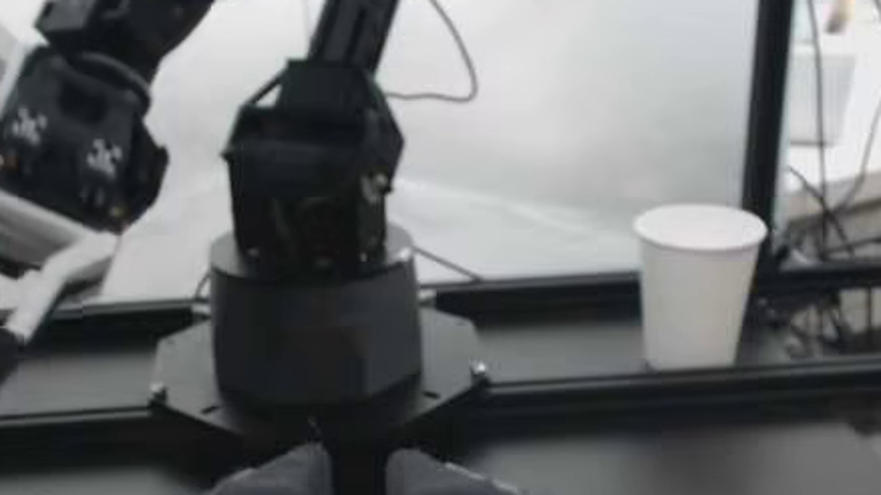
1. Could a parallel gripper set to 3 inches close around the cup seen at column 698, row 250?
yes
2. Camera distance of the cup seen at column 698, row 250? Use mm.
722
